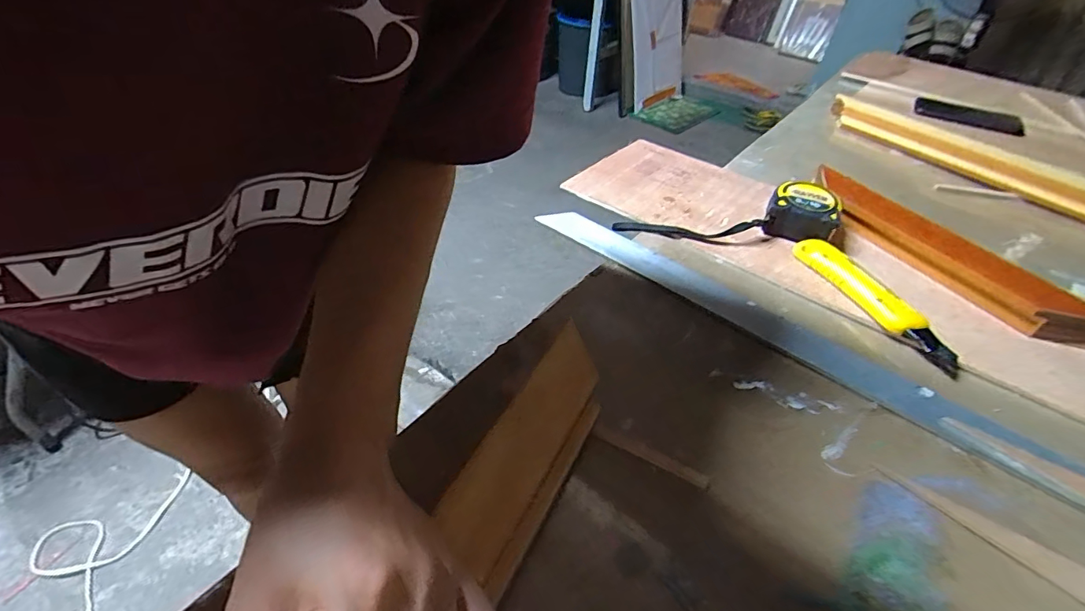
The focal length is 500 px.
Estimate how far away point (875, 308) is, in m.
0.435
